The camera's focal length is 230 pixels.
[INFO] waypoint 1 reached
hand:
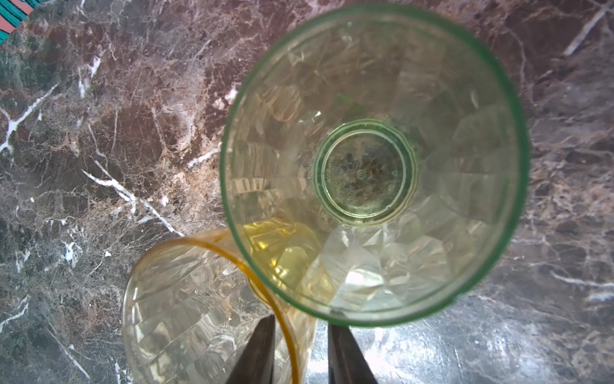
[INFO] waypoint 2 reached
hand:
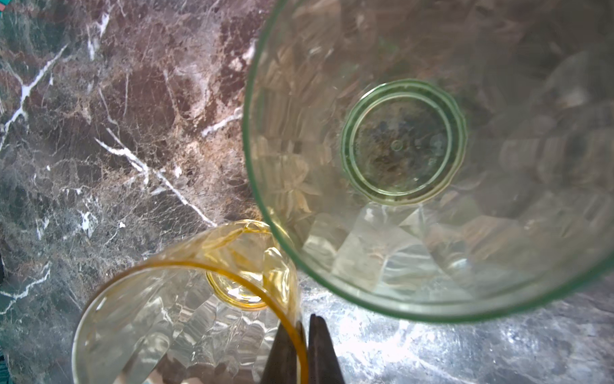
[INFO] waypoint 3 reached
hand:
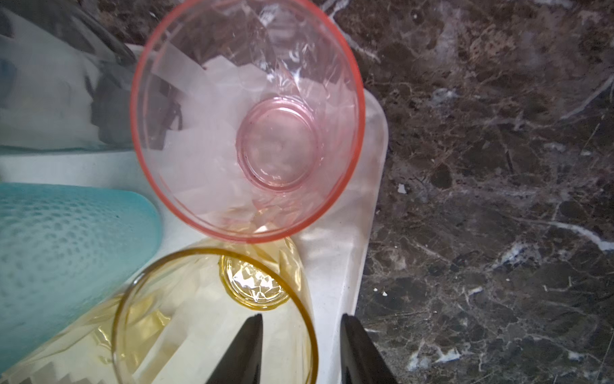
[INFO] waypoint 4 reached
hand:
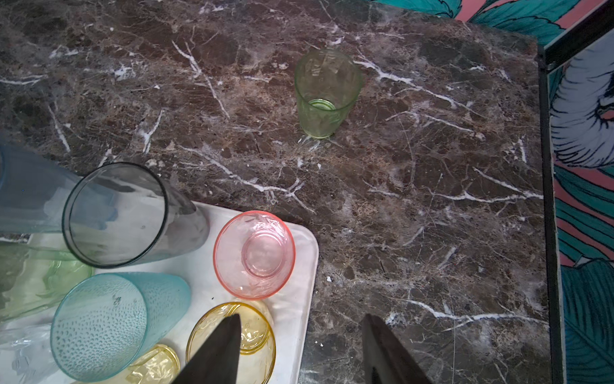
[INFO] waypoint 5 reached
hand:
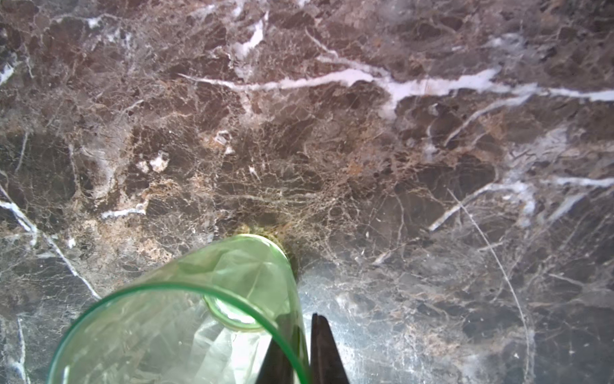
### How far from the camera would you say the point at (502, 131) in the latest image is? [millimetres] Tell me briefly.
134 millimeters.

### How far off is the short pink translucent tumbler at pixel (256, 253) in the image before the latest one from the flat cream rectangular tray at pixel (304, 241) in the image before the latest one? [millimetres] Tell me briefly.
Around 70 millimeters.

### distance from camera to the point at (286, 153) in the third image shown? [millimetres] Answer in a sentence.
Its depth is about 170 millimeters.

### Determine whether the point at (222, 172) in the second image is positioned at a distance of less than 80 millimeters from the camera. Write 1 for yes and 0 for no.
0

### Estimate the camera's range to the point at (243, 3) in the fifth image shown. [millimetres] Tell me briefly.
Depth: 152 millimeters.

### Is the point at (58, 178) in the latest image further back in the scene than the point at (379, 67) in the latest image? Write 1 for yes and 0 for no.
1

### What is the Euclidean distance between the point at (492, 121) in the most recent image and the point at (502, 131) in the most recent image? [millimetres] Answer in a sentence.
They're about 7 millimeters apart.

